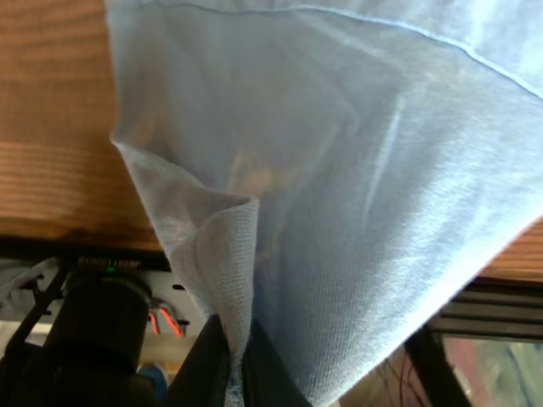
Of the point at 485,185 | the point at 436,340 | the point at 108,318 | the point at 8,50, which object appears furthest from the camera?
the point at 436,340

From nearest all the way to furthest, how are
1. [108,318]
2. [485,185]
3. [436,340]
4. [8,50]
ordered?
1. [8,50]
2. [108,318]
3. [485,185]
4. [436,340]

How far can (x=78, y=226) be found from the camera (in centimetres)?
26.6

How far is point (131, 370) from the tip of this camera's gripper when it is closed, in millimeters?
166

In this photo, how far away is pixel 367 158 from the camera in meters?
0.257

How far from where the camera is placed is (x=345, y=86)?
0.233 meters

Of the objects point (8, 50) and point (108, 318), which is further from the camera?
point (108, 318)

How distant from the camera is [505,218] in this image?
301mm

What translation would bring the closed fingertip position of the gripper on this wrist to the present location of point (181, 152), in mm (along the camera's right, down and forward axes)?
(-51, -69, 149)

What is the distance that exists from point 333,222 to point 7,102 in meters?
0.229

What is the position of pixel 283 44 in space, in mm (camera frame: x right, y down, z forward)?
(7, -93, 217)

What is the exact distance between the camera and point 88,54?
0.669 ft

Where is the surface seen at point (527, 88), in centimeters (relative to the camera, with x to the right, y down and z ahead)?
(16.3, -7.3, 24.9)

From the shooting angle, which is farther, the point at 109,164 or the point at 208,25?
the point at 109,164

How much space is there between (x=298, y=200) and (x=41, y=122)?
0.585 ft

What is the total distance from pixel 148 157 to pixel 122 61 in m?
0.062

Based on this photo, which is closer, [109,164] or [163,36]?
[163,36]

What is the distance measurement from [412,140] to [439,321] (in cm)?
17.5

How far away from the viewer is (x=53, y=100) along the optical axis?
0.706 ft

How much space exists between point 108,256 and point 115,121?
103 mm

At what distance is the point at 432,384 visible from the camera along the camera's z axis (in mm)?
283

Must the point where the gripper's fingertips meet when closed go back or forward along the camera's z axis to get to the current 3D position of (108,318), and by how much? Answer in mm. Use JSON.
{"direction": "forward", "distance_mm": 137}

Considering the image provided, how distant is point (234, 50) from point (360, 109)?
8.8cm

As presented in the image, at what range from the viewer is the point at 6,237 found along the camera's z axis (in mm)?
263

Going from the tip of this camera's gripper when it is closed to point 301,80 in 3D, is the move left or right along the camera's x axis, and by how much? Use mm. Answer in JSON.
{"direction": "right", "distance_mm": 28}

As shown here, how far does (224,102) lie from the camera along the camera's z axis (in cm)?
23.1

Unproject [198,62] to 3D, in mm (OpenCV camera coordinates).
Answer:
(-44, -84, 216)
